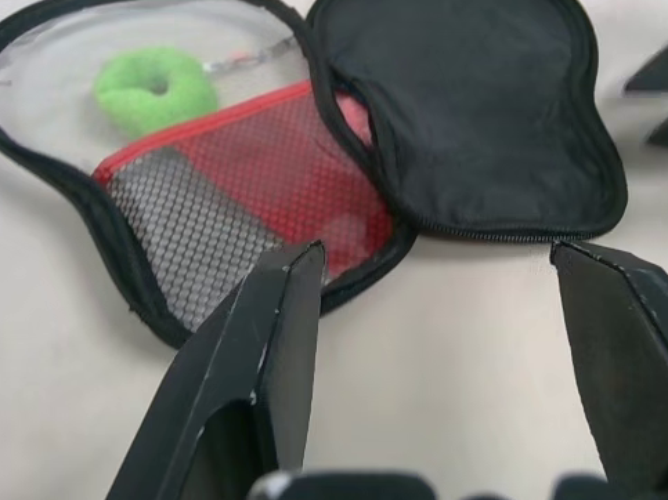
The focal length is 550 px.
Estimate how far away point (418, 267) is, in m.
0.23
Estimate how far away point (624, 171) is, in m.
0.25
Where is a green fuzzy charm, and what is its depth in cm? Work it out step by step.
Location: (151, 90)
Opposite edges: (100, 106), (203, 71)
Apparent span = √((203 − 100)² + (106 − 71)²) = 109 px
Real span ≈ 5.5 cm
Depth = focal length × real span ÷ apparent span = 550 × 5.5 ÷ 109 = 27.8 cm
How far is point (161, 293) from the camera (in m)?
0.19
